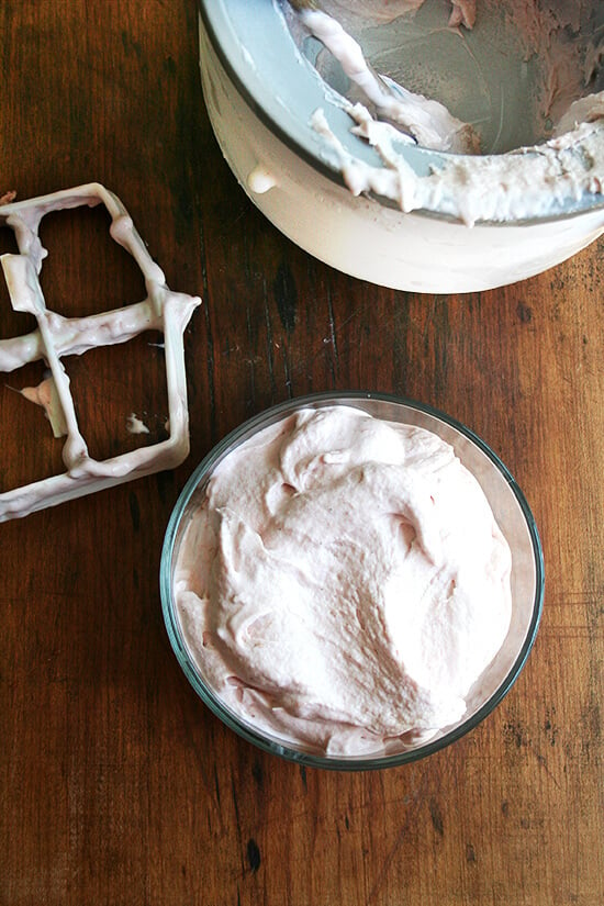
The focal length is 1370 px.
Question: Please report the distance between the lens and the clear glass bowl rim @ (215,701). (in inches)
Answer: Looks like 21.5 inches.

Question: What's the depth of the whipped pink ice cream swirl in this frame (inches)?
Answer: 21.5 inches, roughly.

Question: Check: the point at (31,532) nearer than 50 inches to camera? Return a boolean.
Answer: True

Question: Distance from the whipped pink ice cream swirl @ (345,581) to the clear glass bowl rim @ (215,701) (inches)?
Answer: Looks like 2.8 inches.

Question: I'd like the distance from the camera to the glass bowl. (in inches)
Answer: The depth is 22.9 inches.

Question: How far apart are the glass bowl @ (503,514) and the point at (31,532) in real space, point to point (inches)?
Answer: Straight line: 8.1 inches.

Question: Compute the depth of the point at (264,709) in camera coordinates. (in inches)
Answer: Depth: 21.9 inches.

